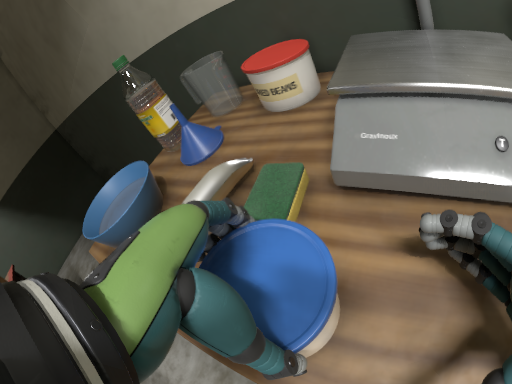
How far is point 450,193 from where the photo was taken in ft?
0.712

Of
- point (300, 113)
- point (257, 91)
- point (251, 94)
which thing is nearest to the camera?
point (300, 113)

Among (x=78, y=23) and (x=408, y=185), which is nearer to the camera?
(x=408, y=185)

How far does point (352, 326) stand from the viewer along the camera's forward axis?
0.200 meters

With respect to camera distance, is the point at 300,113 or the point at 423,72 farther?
the point at 300,113

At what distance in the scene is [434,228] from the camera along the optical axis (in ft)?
0.464

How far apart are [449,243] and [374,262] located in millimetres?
91

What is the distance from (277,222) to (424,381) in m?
0.200

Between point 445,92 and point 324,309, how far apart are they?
26.5 centimetres

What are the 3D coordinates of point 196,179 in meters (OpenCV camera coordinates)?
(-0.117, -0.025, 0.477)

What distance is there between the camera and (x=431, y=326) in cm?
16.3

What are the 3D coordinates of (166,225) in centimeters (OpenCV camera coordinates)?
(-4.1, 1.5, 10.7)

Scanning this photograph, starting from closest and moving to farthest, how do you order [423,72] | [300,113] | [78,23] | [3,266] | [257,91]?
[423,72] → [300,113] → [257,91] → [78,23] → [3,266]

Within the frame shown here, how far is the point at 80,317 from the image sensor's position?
4.8cm

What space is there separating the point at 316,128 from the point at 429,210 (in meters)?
0.245

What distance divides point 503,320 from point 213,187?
44.2cm

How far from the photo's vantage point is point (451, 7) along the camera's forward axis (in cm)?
27.7

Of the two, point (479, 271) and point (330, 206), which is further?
point (330, 206)

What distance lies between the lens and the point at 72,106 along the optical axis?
1434 mm

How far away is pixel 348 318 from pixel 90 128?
6.734 feet

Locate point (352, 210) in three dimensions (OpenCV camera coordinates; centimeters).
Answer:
(11.7, 2.2, 28.5)

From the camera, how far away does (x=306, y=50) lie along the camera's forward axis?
0.425m

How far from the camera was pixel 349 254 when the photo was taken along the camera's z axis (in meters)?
0.251
